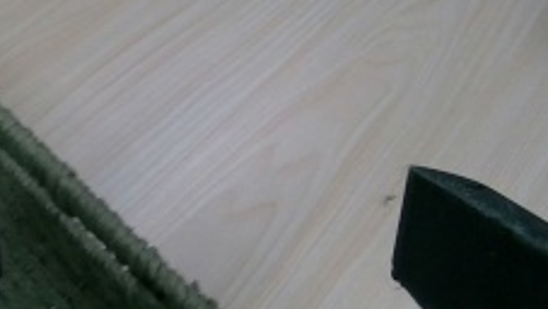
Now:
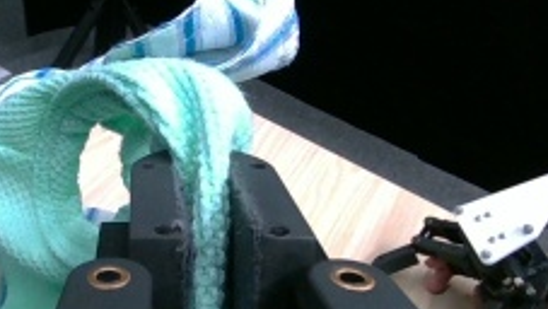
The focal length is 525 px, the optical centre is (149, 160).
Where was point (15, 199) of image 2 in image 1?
out of view
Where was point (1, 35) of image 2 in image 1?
out of view
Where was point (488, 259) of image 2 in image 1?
out of view
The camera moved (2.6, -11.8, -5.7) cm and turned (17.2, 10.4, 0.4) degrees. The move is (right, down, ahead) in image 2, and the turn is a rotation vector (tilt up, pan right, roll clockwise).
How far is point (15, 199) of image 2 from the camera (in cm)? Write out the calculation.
Match in image 1: out of view, so can't triangulate
Depth ≈ 15.1 cm
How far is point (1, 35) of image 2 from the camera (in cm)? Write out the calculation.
Match in image 1: out of view, so can't triangulate
Depth ≈ 198.8 cm
